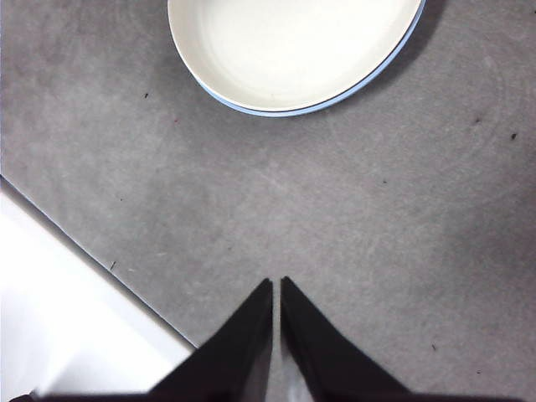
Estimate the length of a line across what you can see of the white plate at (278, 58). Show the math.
Physical size ≈ 16.7 cm
Opposite edges: (182, 57), (391, 57)
Size in pixels = 391 - 182 = 209 px
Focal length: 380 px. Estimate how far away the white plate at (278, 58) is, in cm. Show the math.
Depth = focal length · physical size / size in pixels = 380 · 16.7 / 209 = 30.4 cm
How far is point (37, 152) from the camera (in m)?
0.39
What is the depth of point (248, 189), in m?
0.31
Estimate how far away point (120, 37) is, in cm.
37.5
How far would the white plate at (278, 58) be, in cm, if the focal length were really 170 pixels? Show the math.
Depth = focal length · physical size / size in pixels = 170 · 16.7 / 209 = 13.6 cm
